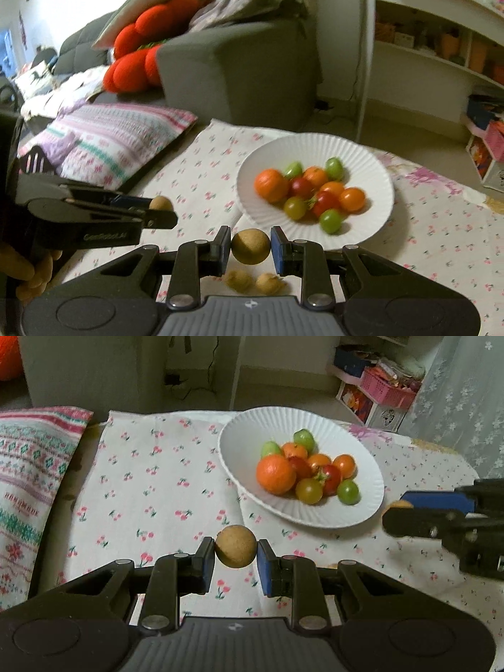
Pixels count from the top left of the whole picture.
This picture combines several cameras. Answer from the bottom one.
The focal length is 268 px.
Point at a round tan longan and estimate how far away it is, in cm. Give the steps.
Pixel: (235, 550)
Edge pixels: (236, 524), (236, 568)
Span in pixels = 568 - 524 = 44 px
Actual span ≈ 2.4 cm
Depth = focal length * actual span / span in pixels = 268 * 2.4 / 44 = 14.6 cm
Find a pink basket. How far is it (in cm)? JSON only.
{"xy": [386, 389], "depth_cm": 101.4}
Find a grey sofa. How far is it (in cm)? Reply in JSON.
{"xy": [99, 342], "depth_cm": 27.6}
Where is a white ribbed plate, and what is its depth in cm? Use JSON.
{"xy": [243, 450], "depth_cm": 31.6}
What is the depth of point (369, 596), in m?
0.067
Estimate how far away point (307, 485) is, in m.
0.276
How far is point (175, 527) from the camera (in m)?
0.264
